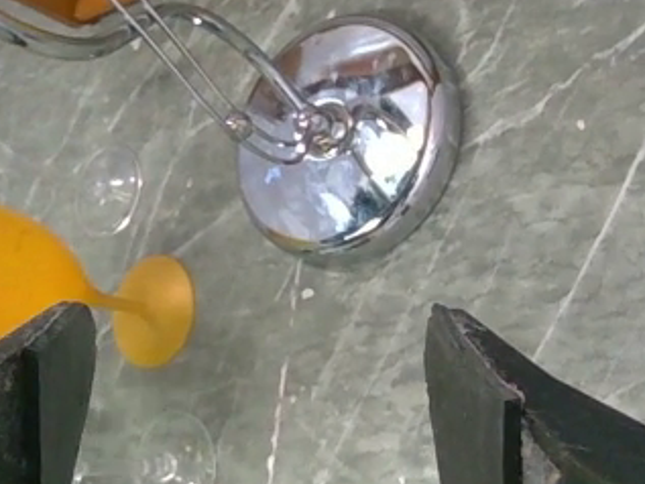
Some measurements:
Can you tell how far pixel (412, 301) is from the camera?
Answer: Around 0.471m.
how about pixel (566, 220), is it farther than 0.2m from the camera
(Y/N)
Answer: Y.
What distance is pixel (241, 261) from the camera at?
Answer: Around 0.545m.
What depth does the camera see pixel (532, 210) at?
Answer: Around 0.442m.
